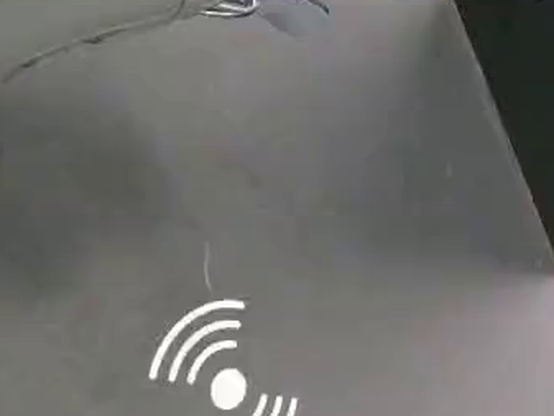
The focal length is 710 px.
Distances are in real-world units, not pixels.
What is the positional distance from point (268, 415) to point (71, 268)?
0.08m

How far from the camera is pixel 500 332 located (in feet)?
1.04

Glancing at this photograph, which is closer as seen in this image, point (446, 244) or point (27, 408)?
point (27, 408)

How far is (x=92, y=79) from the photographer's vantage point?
217mm

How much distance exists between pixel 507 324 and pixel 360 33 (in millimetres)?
151

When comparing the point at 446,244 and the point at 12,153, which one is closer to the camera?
the point at 12,153

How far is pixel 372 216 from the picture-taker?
0.28 metres

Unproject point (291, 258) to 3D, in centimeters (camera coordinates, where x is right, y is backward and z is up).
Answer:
(0.6, -25.4, -1.8)

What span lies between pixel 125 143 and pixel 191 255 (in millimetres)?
40

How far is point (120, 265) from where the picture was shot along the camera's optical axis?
0.22 meters

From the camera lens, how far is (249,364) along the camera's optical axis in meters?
0.24

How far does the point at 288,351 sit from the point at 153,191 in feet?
0.24

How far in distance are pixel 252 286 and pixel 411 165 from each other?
0.09 metres

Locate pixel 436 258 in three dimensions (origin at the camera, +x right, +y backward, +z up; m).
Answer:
(0.068, -0.294, -0.022)

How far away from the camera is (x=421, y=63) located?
0.29 metres

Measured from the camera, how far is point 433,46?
29.8 centimetres

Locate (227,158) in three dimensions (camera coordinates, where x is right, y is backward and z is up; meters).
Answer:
(-0.015, -0.241, 0.017)

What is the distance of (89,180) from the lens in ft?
0.71

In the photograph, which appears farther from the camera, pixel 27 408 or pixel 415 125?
pixel 415 125

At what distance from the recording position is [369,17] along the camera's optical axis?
0.913ft
